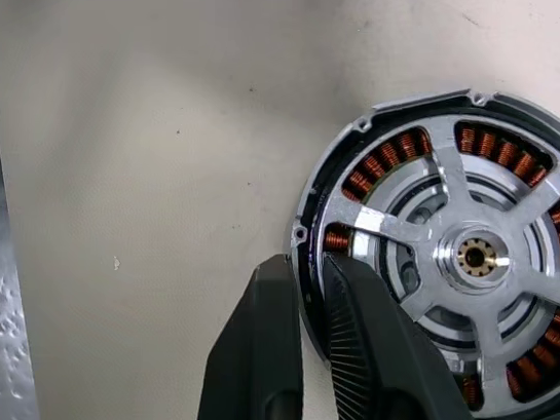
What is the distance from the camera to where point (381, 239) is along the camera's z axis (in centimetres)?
10.6

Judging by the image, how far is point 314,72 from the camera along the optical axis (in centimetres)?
14.6

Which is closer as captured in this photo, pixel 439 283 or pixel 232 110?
pixel 439 283

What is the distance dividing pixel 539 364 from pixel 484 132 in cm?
6.1

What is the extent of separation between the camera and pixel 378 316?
0.069m

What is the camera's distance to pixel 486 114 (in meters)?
0.111

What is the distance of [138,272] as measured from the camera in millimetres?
127

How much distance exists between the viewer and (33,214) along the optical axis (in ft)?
0.412

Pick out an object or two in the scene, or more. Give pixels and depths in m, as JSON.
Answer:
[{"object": "motor housing", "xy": [393, 148], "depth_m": 0.113}, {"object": "silvery spoked rotor", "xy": [476, 255], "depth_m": 0.103}]

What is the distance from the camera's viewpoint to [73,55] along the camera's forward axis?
5.35 inches

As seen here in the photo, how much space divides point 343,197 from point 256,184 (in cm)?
3.8

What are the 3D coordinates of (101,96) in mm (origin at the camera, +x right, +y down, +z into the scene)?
(-60, -39, 135)

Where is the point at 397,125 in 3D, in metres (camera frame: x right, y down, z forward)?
(0.032, -0.023, 0.113)

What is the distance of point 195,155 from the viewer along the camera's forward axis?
135 millimetres

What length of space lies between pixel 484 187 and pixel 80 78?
13.0 cm

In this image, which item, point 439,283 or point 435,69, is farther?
point 435,69

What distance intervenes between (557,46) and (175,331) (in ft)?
0.568
